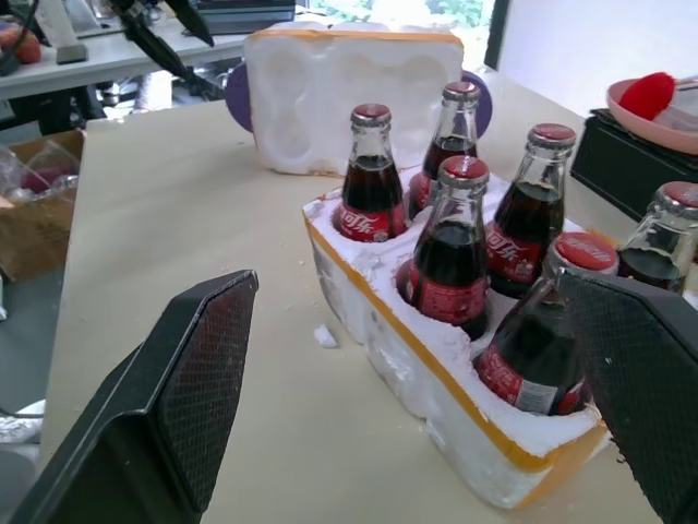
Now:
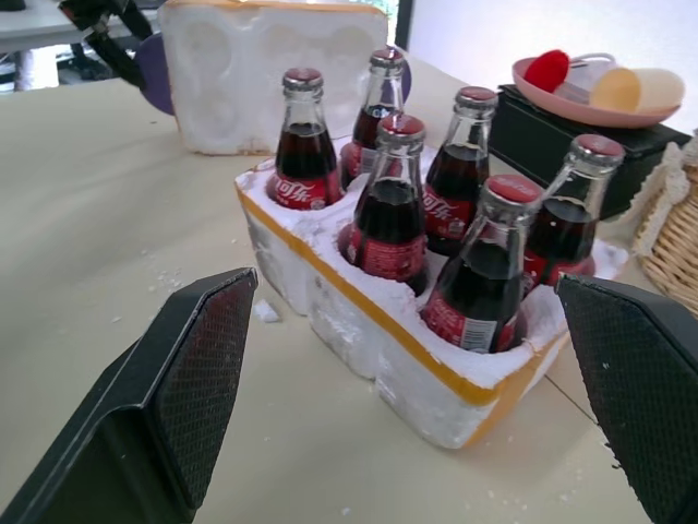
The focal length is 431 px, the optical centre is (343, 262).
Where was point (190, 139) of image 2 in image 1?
[266, 157]
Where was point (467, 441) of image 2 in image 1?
[518, 503]
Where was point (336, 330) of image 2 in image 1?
[390, 365]
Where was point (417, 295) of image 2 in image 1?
[473, 339]
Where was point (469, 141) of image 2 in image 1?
[543, 180]
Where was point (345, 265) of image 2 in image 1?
[400, 303]
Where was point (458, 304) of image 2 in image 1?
[516, 362]
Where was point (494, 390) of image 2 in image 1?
[545, 458]
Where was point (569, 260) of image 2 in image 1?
hidden
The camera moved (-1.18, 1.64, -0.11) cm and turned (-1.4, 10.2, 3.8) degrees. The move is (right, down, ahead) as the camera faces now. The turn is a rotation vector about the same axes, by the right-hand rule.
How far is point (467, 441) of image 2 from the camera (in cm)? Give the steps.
Same point in image 1: (518, 503)
Lens distortion: small
Corrected for the turn = (518, 503) rotated by (1.4, -10.2, -3.8) degrees = (446, 468)
Disparity in y = 468 - 441 = 27 px
Pixels from centre = 468 - 262 = 206 px
Depth = (focal length · move down - pixels from centre · move ahead) / disparity = (431 · 1.64 - 206 · (-0.11)) / 27 = (706.84 - (-22.66)) / 27 = 729.5 / 27 = 27.0 cm
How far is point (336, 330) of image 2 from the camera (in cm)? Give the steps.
Same point in image 1: (390, 365)
Lens distortion: small
Corrected for the turn = (390, 365) rotated by (1.4, -10.2, -3.8) degrees = (319, 353)
Disparity in y = 353 - 330 = 23 px
Pixels from centre = 353 - 262 = 91 px
Depth = (focal length · move down - pixels from centre · move ahead) / disparity = (431 · 1.64 - 91 · (-0.11)) / 23 = (706.84 - (-10.01)) / 23 = 716.85 / 23 = 31.2 cm
